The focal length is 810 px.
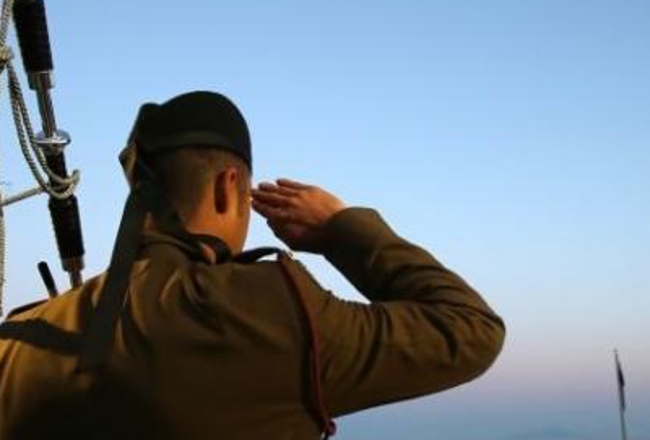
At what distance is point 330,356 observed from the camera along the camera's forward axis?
1.33 meters

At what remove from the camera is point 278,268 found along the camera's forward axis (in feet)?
4.60

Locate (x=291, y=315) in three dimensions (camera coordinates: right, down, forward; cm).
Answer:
(-5, 16, 133)

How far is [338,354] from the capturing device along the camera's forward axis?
4.36 feet

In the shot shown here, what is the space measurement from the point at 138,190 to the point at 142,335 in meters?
0.41

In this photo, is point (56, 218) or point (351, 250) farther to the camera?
point (56, 218)

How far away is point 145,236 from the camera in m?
1.57

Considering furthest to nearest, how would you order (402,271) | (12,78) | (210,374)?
(12,78), (402,271), (210,374)

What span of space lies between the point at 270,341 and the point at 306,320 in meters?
0.07

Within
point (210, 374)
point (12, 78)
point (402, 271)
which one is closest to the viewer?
point (210, 374)

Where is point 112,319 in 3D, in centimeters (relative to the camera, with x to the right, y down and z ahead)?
(-33, 16, 134)

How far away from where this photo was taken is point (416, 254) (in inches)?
62.3

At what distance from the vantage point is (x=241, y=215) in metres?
1.69

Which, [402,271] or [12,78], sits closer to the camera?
[402,271]

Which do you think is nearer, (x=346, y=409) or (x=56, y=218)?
(x=346, y=409)

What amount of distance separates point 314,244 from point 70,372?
56cm

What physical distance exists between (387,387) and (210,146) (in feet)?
2.01

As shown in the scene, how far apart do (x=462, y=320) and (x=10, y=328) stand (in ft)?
2.75

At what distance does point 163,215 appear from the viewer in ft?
5.36

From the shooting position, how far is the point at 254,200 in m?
1.73

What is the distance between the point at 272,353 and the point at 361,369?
0.15m

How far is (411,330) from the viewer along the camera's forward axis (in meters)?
1.36

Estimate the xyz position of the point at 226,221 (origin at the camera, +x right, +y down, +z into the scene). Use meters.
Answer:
(-0.19, 0.01, 1.66)
